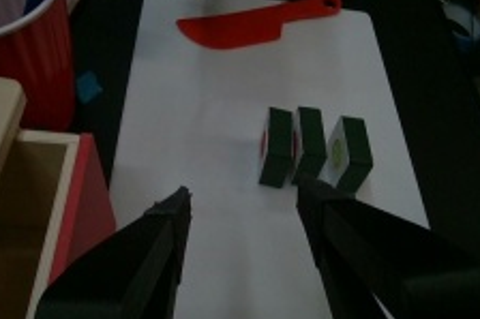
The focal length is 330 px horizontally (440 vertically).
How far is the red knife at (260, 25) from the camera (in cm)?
34.0
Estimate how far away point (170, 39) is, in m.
0.336
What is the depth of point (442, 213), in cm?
28.9
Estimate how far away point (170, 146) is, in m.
0.281
